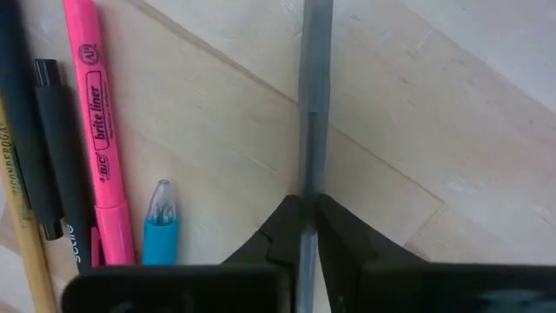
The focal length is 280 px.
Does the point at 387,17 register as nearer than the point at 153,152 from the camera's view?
Yes

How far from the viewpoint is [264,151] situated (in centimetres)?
10.3

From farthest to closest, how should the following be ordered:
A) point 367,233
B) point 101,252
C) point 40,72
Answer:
point 101,252 → point 40,72 → point 367,233

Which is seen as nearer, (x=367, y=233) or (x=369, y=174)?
(x=367, y=233)

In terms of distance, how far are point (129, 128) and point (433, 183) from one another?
0.112 metres

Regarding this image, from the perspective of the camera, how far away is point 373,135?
0.319ft

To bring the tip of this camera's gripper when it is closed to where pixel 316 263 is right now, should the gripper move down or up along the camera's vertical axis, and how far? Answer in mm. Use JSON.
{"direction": "down", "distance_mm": 24}

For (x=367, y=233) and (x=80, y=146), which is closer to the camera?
(x=367, y=233)

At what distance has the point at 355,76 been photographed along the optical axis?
0.092m

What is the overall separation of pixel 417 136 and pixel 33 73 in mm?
139

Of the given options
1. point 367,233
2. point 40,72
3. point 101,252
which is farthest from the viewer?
point 101,252

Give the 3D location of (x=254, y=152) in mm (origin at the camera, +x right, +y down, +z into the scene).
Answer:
(-8, -2, 103)

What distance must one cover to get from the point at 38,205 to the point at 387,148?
136 mm

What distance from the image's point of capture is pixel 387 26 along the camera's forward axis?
0.286ft

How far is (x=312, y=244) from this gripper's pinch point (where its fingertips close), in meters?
0.016

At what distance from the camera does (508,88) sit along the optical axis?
3.50 inches

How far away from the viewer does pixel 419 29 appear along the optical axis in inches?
3.41

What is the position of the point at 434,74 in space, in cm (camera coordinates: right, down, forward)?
(5.0, -2.7, 9.0)

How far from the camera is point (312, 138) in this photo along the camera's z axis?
0.099 m

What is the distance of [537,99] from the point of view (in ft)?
0.292

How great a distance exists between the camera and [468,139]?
9.5cm

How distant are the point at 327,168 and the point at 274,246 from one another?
44 mm

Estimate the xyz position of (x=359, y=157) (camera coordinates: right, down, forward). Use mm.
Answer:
(29, 0, 100)

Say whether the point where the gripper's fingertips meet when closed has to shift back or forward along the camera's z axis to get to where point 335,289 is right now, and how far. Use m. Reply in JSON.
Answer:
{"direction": "back", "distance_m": 0.033}

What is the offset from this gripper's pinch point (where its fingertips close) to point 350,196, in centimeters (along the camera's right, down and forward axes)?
(1.6, -0.4, -0.4)

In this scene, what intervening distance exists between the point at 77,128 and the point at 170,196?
0.145 ft

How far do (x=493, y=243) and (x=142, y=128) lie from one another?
5.43 inches
